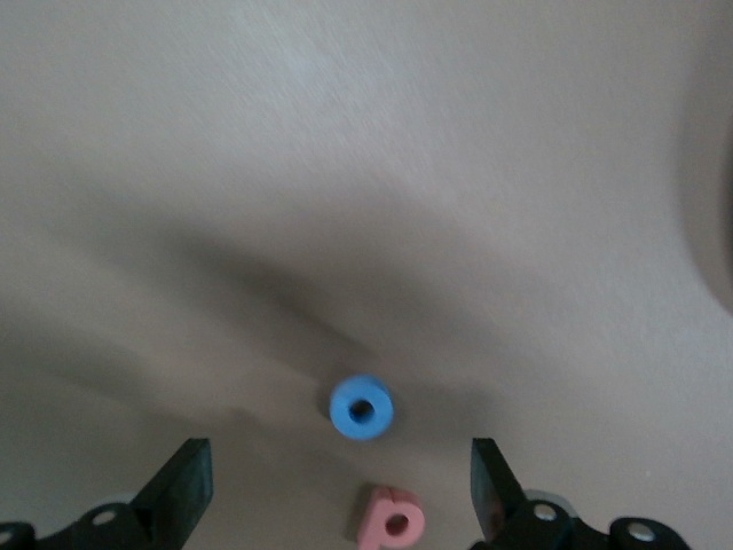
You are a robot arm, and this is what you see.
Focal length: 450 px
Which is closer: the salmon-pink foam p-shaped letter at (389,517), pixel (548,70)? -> Pixel (548,70) is the nearer one.
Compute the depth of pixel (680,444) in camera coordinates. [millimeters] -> Roughly 205 mm from the viewpoint.
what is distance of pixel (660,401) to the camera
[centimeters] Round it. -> 20 cm or so.
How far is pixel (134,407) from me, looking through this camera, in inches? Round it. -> Depth: 7 in.
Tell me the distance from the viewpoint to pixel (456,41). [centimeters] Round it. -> Roughly 15 cm from the viewpoint.
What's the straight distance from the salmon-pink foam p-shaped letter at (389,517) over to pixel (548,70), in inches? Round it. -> They're about 8 in apart.
